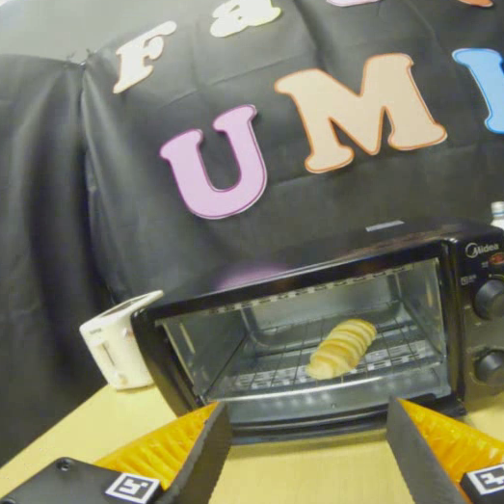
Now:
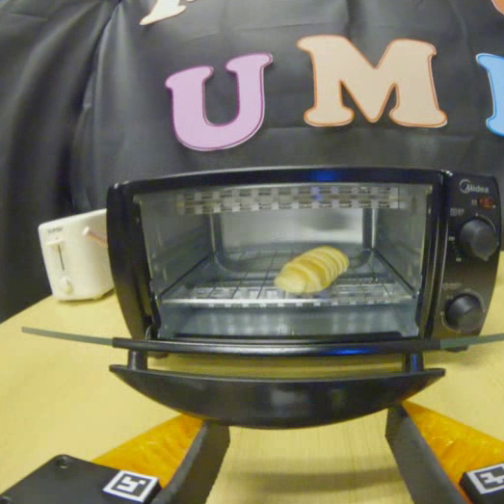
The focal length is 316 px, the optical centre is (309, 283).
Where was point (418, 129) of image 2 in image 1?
[421, 150]
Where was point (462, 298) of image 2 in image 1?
[489, 355]
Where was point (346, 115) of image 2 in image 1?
[346, 154]
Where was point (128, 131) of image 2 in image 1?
[141, 208]
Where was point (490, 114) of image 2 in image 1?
[486, 114]
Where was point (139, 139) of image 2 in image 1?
[153, 216]
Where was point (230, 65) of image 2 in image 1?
[217, 123]
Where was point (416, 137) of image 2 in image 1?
[422, 158]
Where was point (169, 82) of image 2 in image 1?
[163, 152]
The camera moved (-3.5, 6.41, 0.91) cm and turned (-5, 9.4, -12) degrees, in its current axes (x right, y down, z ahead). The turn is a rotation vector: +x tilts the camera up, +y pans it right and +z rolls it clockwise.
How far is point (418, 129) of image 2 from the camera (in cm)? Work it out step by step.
Match in image 1: (421, 150)
Lens distortion: too large to triangulate
Estimated depth: about 62.6 cm
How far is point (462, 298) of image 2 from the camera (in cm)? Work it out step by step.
Match in image 1: (489, 355)
Lens distortion: too large to triangulate
Estimated depth: about 25.7 cm
